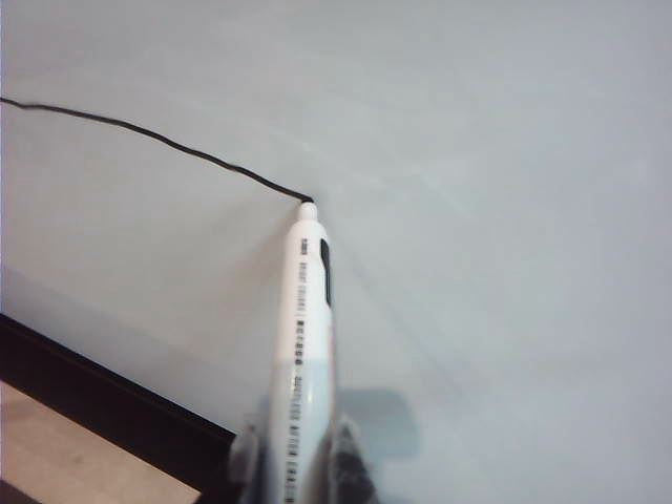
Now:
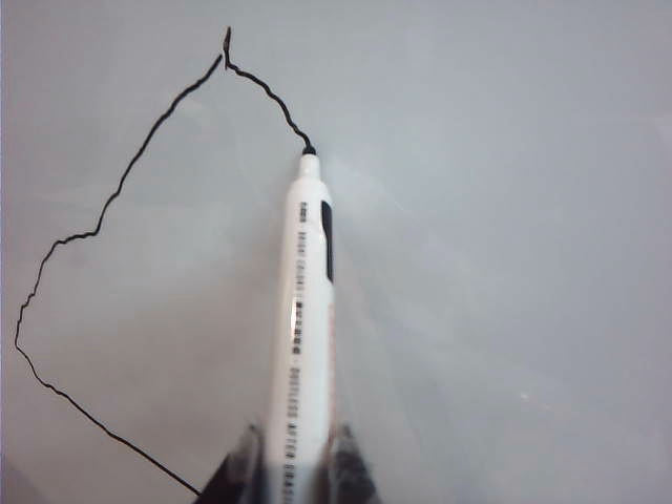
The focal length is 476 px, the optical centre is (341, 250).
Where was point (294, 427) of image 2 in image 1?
moved
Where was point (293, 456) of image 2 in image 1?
moved
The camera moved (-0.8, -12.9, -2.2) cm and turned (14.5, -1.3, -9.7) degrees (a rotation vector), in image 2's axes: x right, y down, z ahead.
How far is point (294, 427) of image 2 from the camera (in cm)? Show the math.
Match in image 1: it moved, so can't triangulate
Depth by eye ~ 8.7 cm
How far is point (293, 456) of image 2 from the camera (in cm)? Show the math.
Match in image 1: it moved, so can't triangulate
Depth by eye ~ 8.6 cm
